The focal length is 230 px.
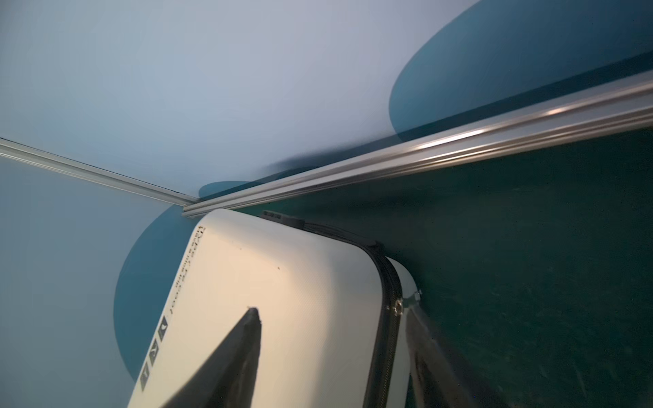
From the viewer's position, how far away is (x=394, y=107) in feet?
0.986

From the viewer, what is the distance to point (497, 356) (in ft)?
0.792

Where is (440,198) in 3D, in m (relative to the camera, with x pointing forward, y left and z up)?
(0.331, -0.164, -0.010)

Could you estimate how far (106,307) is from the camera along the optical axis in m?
0.641

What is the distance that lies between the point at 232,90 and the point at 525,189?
1.273 ft

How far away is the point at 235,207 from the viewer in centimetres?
65.2

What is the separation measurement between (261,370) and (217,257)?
131mm

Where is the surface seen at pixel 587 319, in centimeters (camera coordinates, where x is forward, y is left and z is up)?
(21.1, -24.0, -11.2)

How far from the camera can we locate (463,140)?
0.263 meters

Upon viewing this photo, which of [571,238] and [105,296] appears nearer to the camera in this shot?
[571,238]

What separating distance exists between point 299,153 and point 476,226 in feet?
1.006

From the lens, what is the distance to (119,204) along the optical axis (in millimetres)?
681

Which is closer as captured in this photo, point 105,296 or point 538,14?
point 538,14

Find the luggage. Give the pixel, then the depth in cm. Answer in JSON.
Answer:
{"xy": [282, 300], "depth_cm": 18.8}

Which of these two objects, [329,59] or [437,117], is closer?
[329,59]

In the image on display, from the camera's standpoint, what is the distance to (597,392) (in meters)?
0.196

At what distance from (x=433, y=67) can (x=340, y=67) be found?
98 mm

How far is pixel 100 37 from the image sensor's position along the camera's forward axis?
0.854ft
